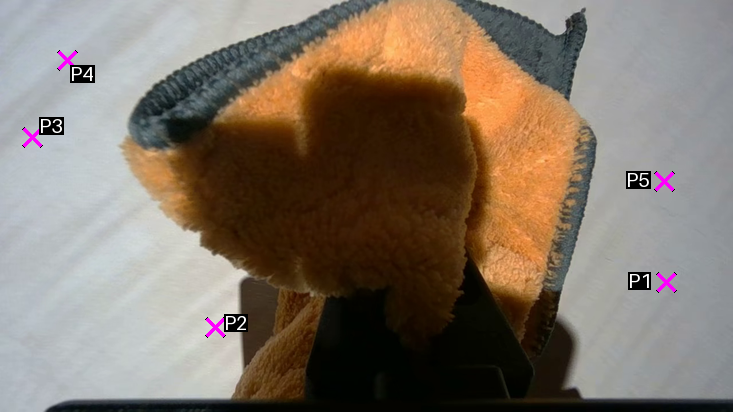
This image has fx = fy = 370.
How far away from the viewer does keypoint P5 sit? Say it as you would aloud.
seventeen centimetres
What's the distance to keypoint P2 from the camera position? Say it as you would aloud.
sixteen centimetres
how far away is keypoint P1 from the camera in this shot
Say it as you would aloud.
seventeen centimetres
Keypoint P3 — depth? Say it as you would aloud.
fifteen centimetres
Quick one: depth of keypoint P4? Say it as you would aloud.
fifteen centimetres
